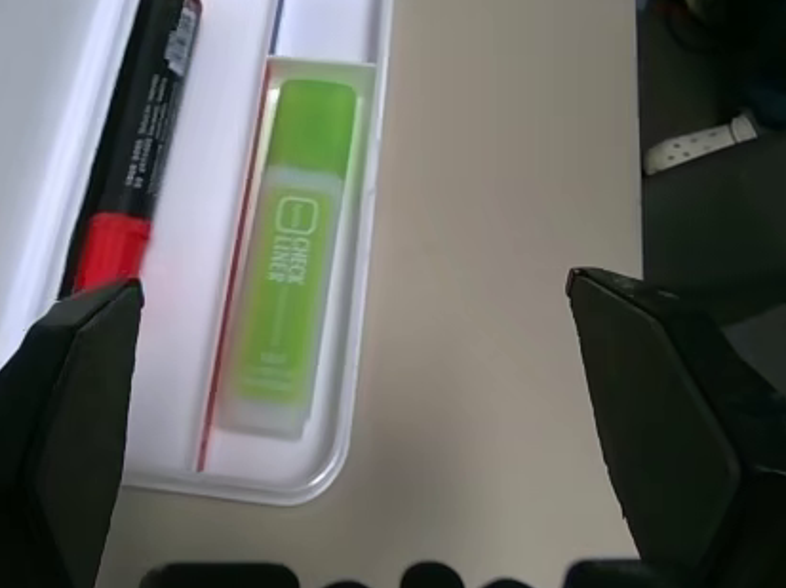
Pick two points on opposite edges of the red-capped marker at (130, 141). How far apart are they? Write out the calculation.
Physical span ≈ 2.0 cm
Edges: (103, 133), (167, 152)
Span in the image = sqrt((167 - 103)^2 + (152 - 133)^2) = 67 px
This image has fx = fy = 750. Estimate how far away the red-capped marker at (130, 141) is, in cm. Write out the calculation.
Distance = focal length * physical span / span in the image = 750 * 2.0 / 67 = 22.4 cm
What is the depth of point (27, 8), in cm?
21.6
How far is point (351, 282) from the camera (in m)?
0.22
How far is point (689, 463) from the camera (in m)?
0.08
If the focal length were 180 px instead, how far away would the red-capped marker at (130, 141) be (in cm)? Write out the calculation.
Distance = focal length * physical span / span in the image = 180 * 2.0 / 67 = 5.4 cm
